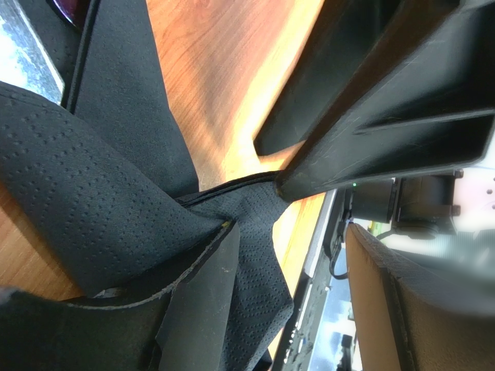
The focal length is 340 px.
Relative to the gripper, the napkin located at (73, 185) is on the left.
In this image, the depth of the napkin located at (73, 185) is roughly 7.8 centimetres.
